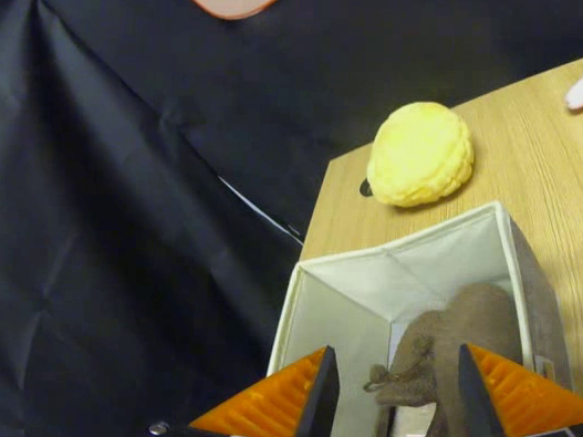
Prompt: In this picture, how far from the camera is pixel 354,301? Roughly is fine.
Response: The estimated depth of pixel 354,301 from the camera is 34 centimeters.

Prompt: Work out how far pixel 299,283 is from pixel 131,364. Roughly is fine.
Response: The vector from pixel 299,283 to pixel 131,364 has a length of 59 centimeters.

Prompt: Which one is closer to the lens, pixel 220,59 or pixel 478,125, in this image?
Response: When pixel 220,59 and pixel 478,125 are compared by distance to the camera, the closer is pixel 478,125.

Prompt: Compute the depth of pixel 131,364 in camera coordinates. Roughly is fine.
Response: From where the picture was taken, pixel 131,364 is about 67 centimeters away.

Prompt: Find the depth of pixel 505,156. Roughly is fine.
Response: The camera sees pixel 505,156 at a depth of 44 centimeters.

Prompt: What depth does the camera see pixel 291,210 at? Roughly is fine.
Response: Pixel 291,210 appears at a camera distance of 112 centimeters.

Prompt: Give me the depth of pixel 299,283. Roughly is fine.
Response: The image puts pixel 299,283 at a depth of 31 centimeters.

